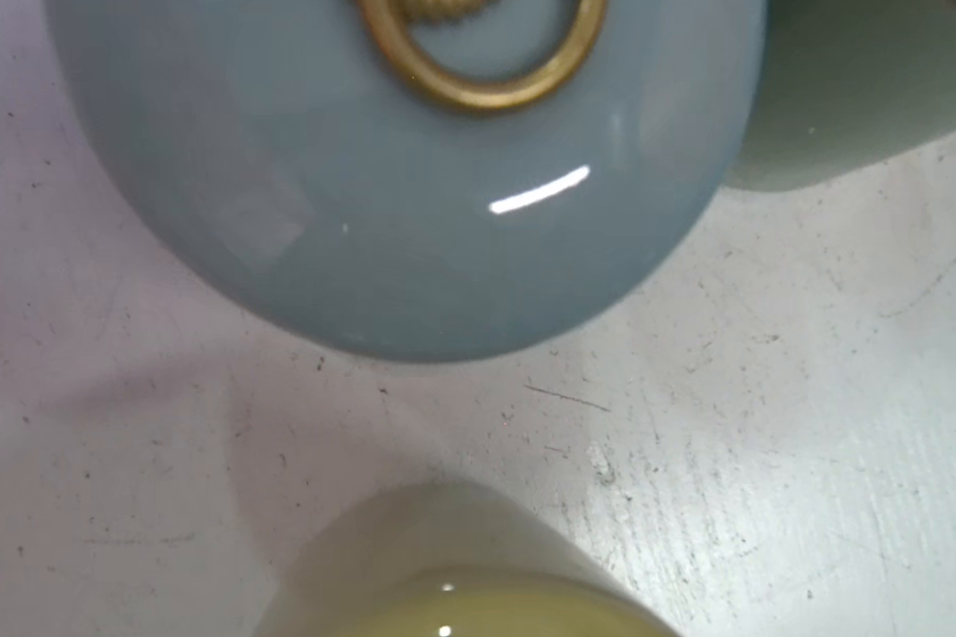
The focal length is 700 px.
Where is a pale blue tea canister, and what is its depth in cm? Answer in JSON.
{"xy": [406, 7], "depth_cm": 6.5}
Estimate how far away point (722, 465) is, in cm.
17.2
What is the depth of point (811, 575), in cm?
17.6
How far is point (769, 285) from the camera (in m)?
0.17
